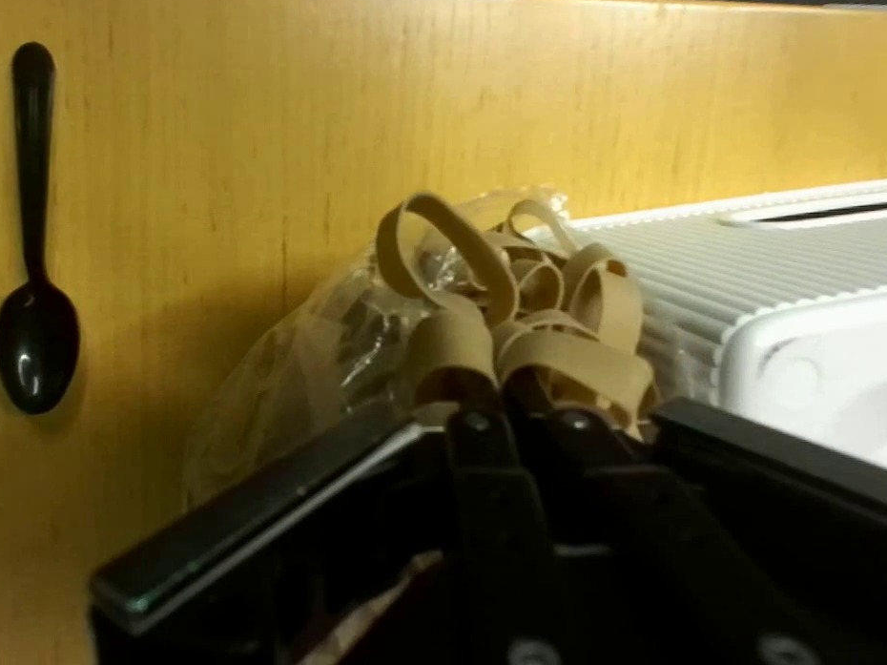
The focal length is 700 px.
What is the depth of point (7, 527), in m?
0.329
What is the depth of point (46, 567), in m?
0.336
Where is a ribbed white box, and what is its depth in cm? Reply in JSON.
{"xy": [656, 256], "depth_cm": 26.5}
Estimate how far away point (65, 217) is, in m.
0.304
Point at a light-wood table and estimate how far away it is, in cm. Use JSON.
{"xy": [141, 103], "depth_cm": 29.9}
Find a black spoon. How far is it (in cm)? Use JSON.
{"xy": [37, 350], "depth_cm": 29.9}
